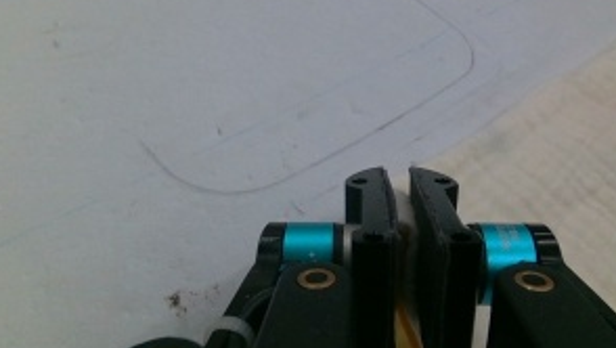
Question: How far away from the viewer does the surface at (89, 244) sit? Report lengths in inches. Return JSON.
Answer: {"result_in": 5.0}

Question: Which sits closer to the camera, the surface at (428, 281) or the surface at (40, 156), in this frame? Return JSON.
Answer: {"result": "surface at (428, 281)"}

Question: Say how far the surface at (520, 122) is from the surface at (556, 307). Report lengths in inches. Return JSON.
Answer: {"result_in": 5.0}

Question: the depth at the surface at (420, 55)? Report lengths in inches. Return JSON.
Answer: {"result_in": 7.6}

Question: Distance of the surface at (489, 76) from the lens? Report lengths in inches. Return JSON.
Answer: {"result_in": 7.4}

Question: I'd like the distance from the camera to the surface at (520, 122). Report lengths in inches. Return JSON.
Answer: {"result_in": 6.8}

